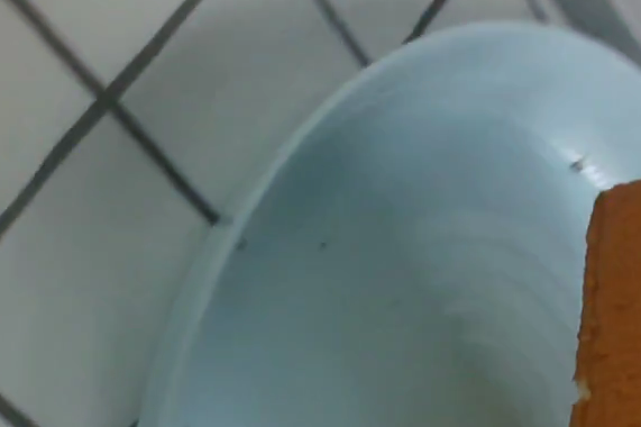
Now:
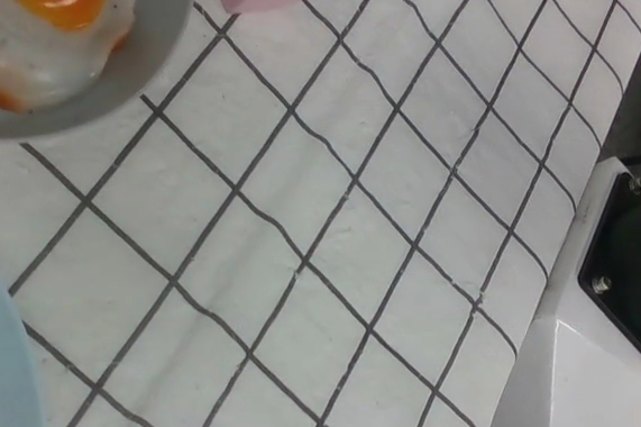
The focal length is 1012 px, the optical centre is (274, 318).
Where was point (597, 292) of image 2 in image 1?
out of view
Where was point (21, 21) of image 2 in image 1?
out of view
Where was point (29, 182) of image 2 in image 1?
out of view
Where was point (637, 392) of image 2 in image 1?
out of view
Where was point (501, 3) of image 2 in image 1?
out of view
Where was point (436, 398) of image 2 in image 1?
out of view
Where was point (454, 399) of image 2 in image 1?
out of view
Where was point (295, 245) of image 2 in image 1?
out of view
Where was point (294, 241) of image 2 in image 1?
out of view
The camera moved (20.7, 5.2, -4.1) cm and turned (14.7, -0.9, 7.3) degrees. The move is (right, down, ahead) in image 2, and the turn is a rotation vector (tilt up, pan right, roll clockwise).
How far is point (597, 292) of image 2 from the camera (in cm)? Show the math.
Match in image 1: out of view, so can't triangulate
Depth by eye ≈ 47.9 cm
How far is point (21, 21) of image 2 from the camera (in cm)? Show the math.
Match in image 1: out of view, so can't triangulate
Depth by eye ≈ 33.0 cm
